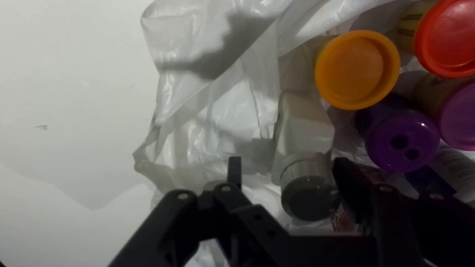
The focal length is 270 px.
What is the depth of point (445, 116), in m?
0.181
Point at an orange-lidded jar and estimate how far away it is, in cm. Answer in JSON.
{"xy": [356, 70], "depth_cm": 17.4}
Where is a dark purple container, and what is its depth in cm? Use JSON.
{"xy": [402, 141], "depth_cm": 18.9}
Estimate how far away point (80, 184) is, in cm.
32.1
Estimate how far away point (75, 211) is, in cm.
34.2
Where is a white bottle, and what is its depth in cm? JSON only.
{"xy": [304, 137], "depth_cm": 16.4}
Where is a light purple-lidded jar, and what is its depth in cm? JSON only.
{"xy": [460, 115], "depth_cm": 18.0}
